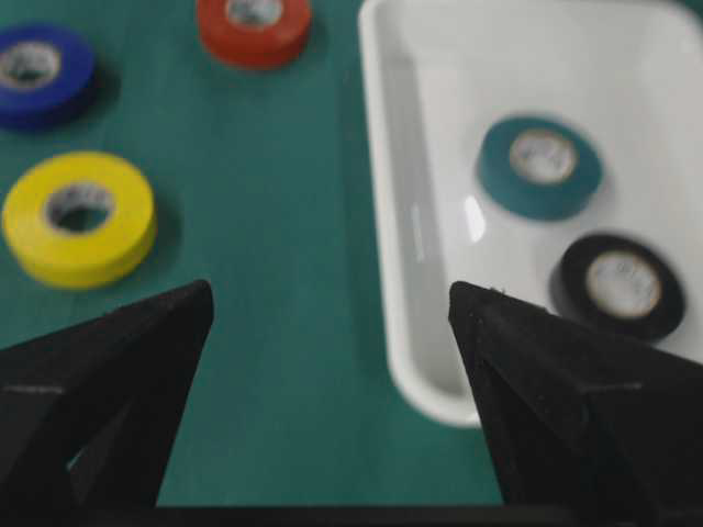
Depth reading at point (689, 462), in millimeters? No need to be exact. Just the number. 78
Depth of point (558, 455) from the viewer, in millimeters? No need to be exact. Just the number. 119
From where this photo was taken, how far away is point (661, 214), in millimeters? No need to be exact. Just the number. 419
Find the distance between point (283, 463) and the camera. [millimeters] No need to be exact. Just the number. 311
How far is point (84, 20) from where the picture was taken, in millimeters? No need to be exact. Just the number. 461
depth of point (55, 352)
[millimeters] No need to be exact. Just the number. 104
